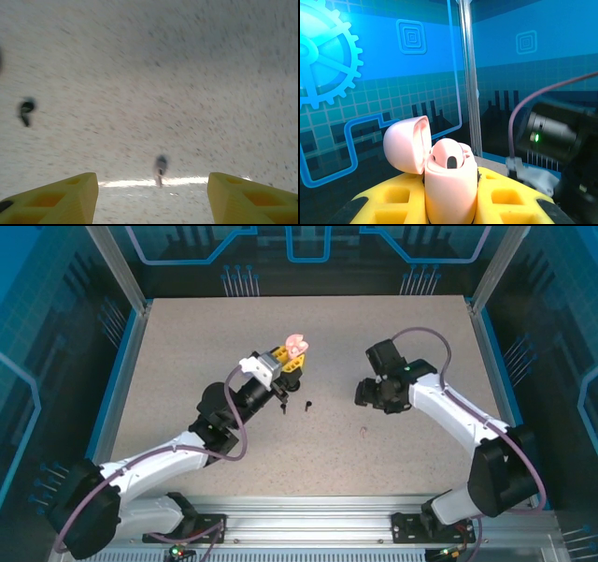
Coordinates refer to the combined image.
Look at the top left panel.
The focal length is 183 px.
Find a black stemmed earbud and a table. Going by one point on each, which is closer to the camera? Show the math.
Black stemmed earbud: at (25, 109), depth ~ 21.7 cm
Table: at (186, 70), depth ~ 18.5 cm
Comparison: 18.5 < 21.7
Closer: table
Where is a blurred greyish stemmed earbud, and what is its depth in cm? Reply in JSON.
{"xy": [159, 169], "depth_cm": 20.3}
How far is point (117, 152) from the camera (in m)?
0.211
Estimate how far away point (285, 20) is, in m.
0.164
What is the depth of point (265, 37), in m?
0.169
